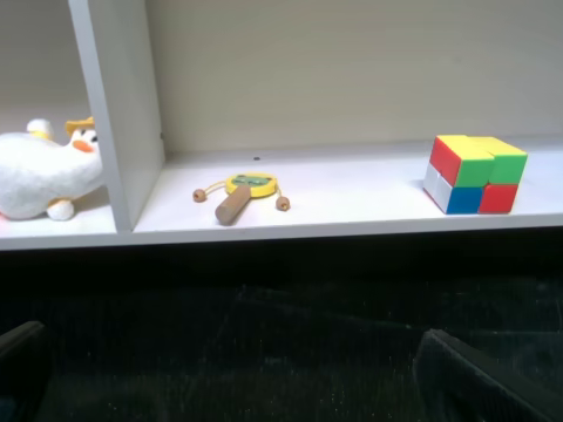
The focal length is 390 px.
the cube puzzle lateral side relative to the gripper	right
the cube puzzle approach depth from fingertips (metres)	0.20
